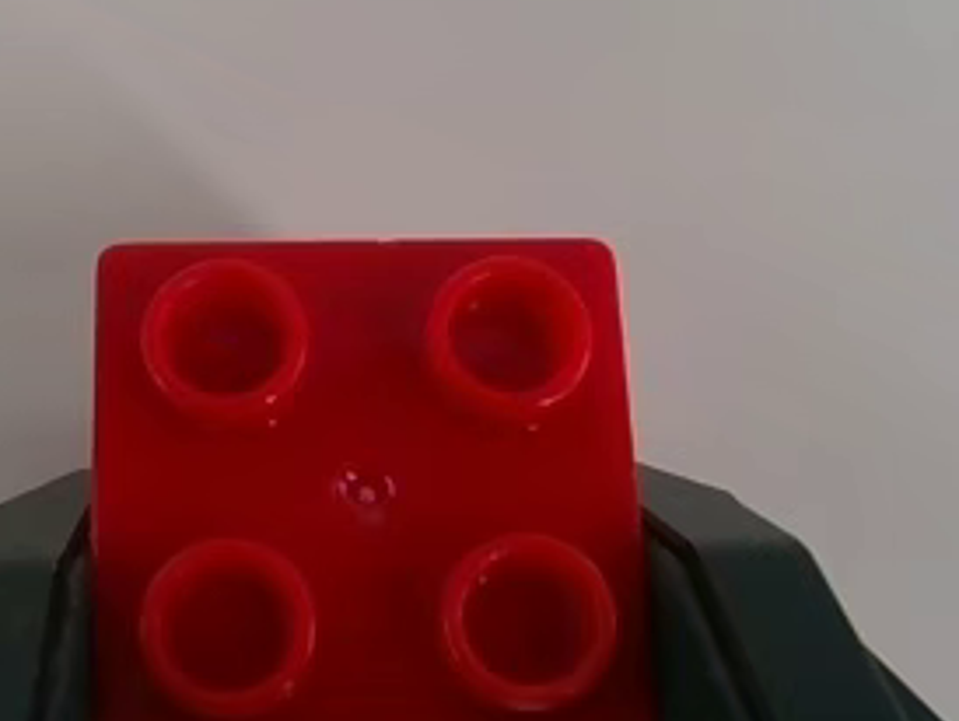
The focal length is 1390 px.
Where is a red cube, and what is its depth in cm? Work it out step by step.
Position in the image: (369, 533)
Opposite edges: (91, 513), (633, 503)
Size in pixels = √((633 - 91)² + (513 - 503)²) = 542 px
Real size ≈ 3.1 cm
Distance = focal length × real size / size in pixels = 1390 × 3.1 / 542 = 8.0 cm
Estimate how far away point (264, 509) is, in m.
0.080
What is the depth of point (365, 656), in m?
0.078
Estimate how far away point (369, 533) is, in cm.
8.0
